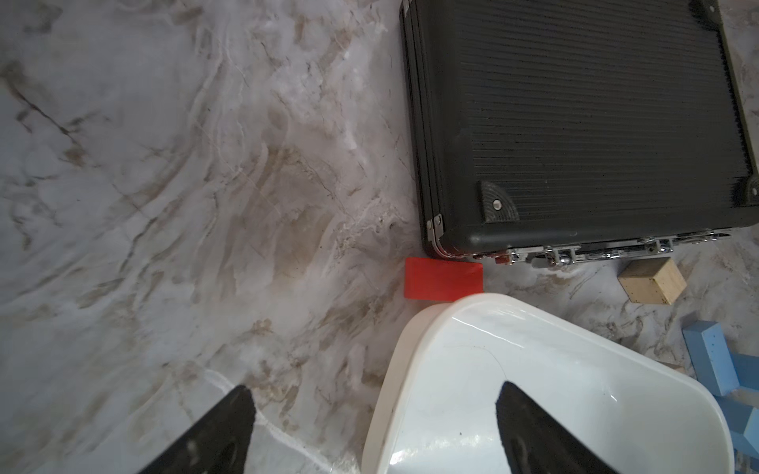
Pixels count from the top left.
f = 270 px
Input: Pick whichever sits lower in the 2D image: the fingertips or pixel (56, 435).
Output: Pixel (56, 435) is lower in the 2D image.
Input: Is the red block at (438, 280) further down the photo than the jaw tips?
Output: Nope.
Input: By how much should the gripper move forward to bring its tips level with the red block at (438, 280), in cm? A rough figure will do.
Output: Something like 10 cm.
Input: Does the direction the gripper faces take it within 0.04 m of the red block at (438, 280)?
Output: Nope
